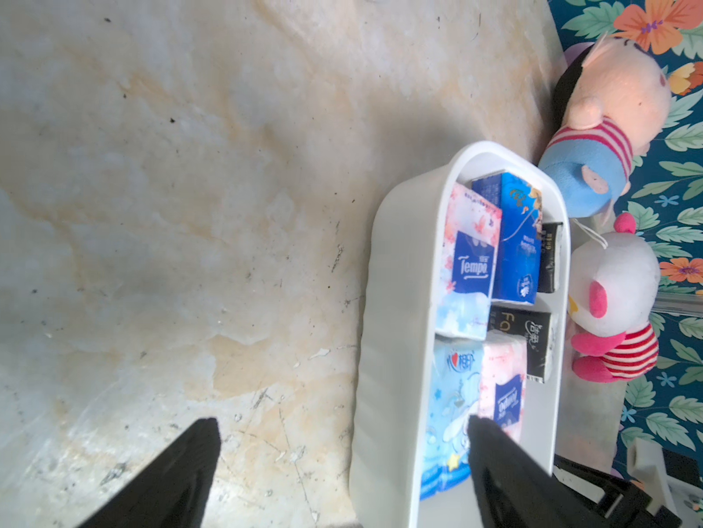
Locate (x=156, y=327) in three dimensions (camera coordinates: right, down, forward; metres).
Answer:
(-0.085, 0.026, 0.128)

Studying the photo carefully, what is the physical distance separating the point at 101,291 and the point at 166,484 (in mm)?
83

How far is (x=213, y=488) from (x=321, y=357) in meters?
0.078

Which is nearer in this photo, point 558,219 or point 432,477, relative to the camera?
point 432,477

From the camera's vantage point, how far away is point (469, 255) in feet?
0.506

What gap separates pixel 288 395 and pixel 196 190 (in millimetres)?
111

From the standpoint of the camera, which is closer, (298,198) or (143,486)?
(143,486)

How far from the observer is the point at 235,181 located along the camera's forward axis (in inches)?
5.73

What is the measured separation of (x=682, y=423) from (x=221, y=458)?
879 mm

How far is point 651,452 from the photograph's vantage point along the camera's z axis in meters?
0.279

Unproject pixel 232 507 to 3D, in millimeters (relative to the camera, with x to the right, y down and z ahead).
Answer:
(-61, 116, 149)

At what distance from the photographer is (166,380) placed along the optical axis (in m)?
0.131

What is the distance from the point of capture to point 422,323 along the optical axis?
0.450 feet

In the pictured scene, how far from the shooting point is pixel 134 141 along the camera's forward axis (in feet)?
0.400

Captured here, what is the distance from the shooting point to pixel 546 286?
20.8cm

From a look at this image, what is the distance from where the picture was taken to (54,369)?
0.360 feet

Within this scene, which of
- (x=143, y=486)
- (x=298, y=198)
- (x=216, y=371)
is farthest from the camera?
(x=298, y=198)

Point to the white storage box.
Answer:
(392, 320)
